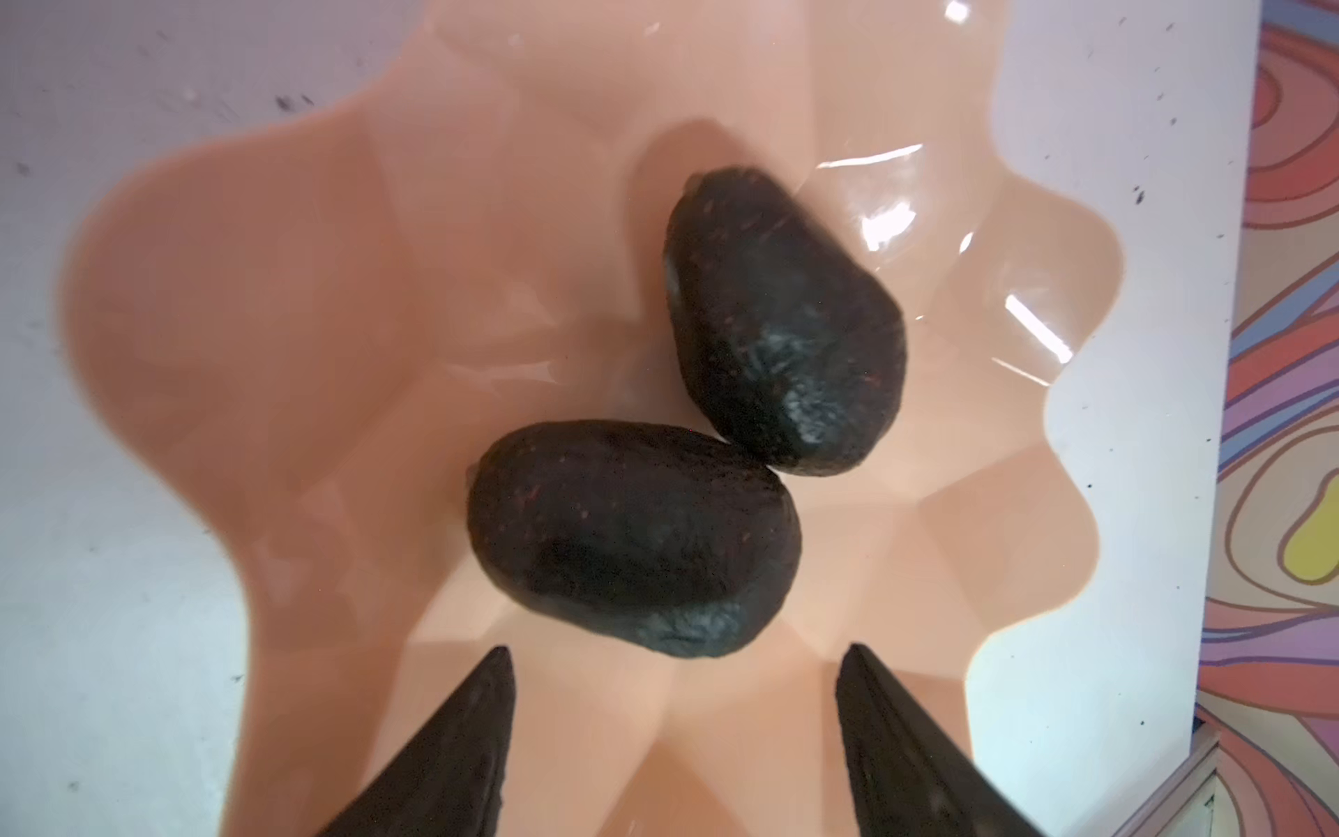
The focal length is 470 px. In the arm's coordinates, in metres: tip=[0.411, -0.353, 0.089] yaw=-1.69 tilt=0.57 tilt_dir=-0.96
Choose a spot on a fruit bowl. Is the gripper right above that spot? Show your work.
Fruit bowl: pixel (462, 333)
Where the gripper would land: (640, 642)
Offset right in the picture ≈ -0.033 m
Offset up in the picture ≈ 0.067 m
Picture right, in the arm's axes = (cos(yaw), sin(yaw)) = (cos(-1.69), sin(-1.69)) = (-0.119, -0.993)
Picture up, in the arm's axes = (-sin(yaw), cos(yaw)) = (0.993, -0.119)
Move = offset right * picture right + offset up * picture up = -0.033 * (-0.119, -0.993) + 0.067 * (0.993, -0.119) = (0.070, 0.025) m
Target = tip + move = (0.411, -0.353) + (0.070, 0.025) = (0.481, -0.328) m
Length of the move = sqrt(0.070^2 + 0.025^2) = 0.074 m
Lined up (within 0.02 m)? 0.074 >= 0.02, so no
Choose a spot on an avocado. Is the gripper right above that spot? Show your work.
Avocado: pixel (788, 323)
Where the gripper would land: (640, 642)
Offset right in the picture ≈ 0.032 m
Offset up in the picture ≈ 0.067 m
Picture right, in the arm's axes = (cos(yaw), sin(yaw)) = (cos(-1.69), sin(-1.69)) = (-0.119, -0.993)
Picture up, in the arm's axes = (-sin(yaw), cos(yaw)) = (0.993, -0.119)
Move = offset right * picture right + offset up * picture up = 0.032 * (-0.119, -0.993) + 0.067 * (0.993, -0.119) = (0.063, -0.040) m
Target = tip + move = (0.411, -0.353) + (0.063, -0.040) = (0.474, -0.393) m
Length of the move = sqrt(0.063^2 + (-0.040)^2) = 0.075 m
Lined up (within 0.02 m)? 0.075 >= 0.02, so no
